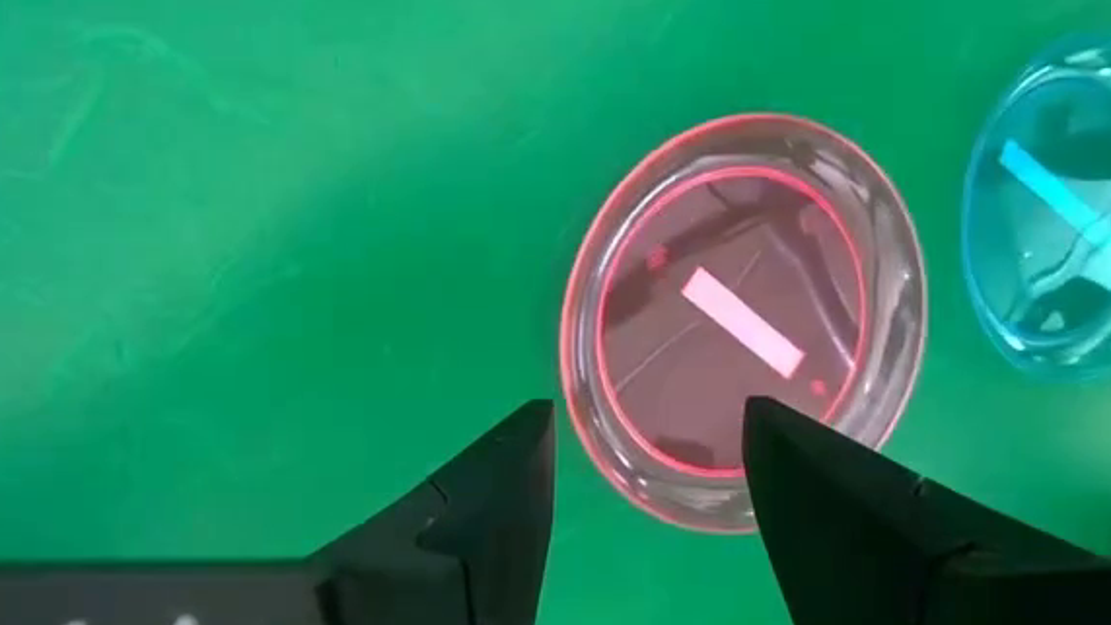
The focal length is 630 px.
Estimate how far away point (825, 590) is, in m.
0.077
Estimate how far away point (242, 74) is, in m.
0.179
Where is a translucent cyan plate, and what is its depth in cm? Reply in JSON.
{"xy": [1080, 195], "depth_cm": 29.8}
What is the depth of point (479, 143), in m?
0.204
